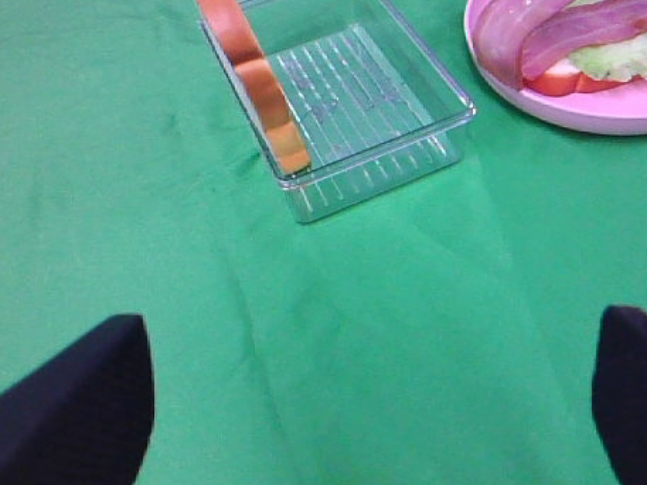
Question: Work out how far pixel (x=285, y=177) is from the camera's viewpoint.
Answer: Approx. 41.4 cm

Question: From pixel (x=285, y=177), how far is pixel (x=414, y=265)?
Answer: Approx. 9.3 cm

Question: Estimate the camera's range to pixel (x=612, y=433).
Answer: Approx. 11.4 cm

